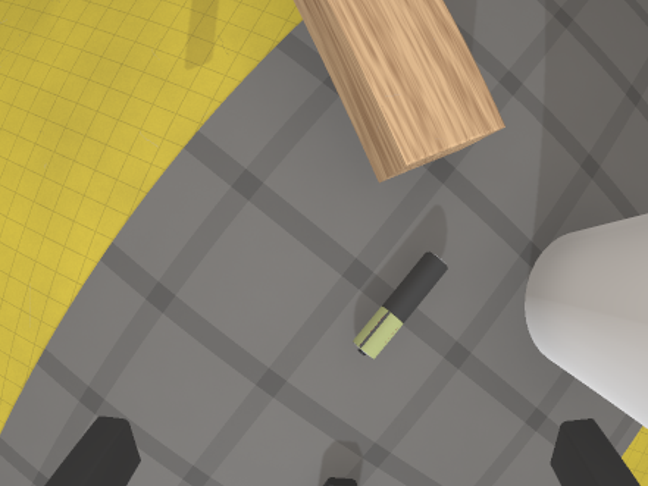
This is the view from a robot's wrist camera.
<question>Pick the farther one: the block at (388,46) or the battery at (400,304).
(A) the block
(B) the battery</question>
<answer>(B) the battery</answer>
<question>Okay, the surface at (400,197) versus the surface at (448,104): which one's closer to the camera?
(A) the surface at (400,197)
(B) the surface at (448,104)</question>
<answer>(B) the surface at (448,104)</answer>
<question>For the log: distance between the surface at (69,162) and the surface at (84,163) in m?</question>
<answer>0.007 m</answer>
